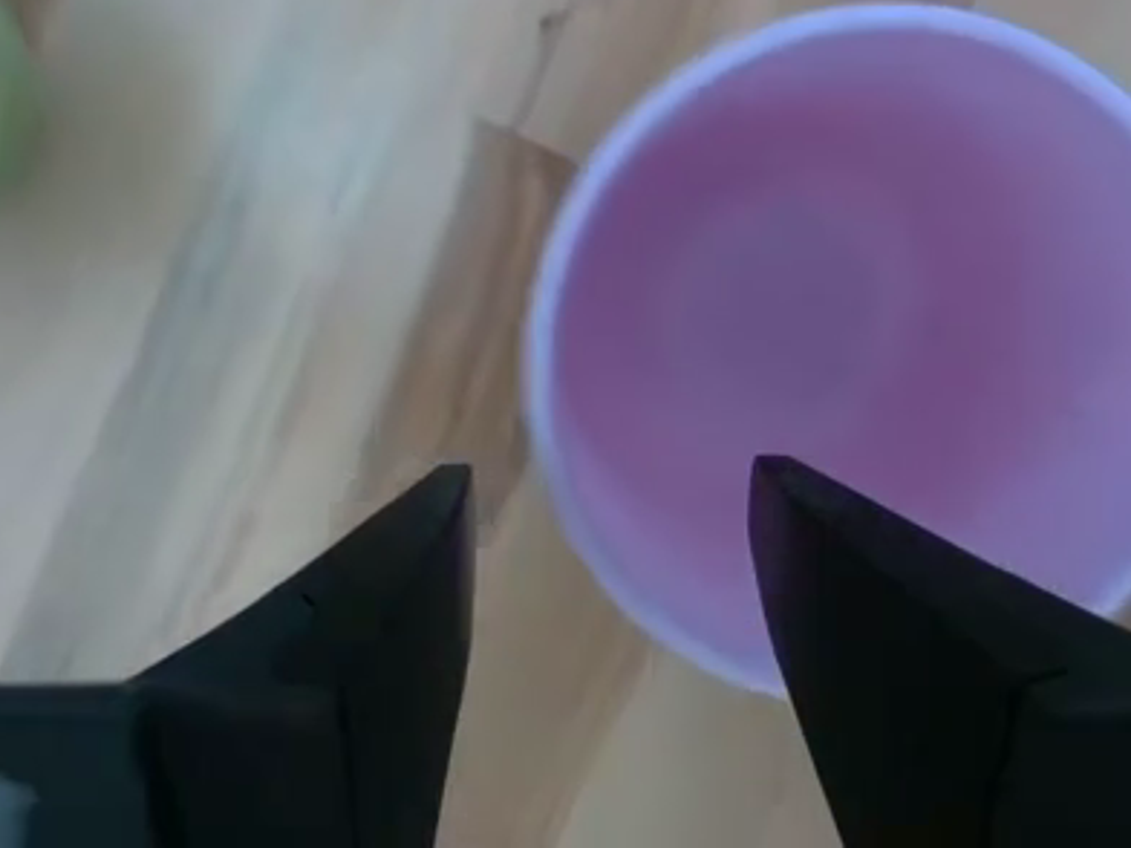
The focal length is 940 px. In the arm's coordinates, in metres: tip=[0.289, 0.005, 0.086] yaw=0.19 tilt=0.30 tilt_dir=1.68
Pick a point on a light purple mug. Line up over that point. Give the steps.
Light purple mug: at (881, 341)
Going straight down, the gripper lands at: (604, 491)
Error right in the image ~ 0.067 m
Error up in the image ~ 0.014 m
Image right, in the arm's axes = (cos(yaw), sin(yaw)) = (cos(0.19), sin(0.19)) = (0.982, 0.189)
Image up, in the arm's axes = (-sin(yaw), cos(yaw)) = (-0.189, 0.982)
Move = error right * image right + error up * image up = 0.067 * (0.982, 0.189) + 0.014 * (-0.189, 0.982) = (0.063, 0.026) m
Goal = tip + move = (0.289, 0.005) + (0.063, 0.026) = (0.352, 0.031) m
Length of the move = sqrt(0.063**2 + 0.026**2) = 0.068 m
Already lined up (within 0.02 m)? 0.068 >= 0.02, so no
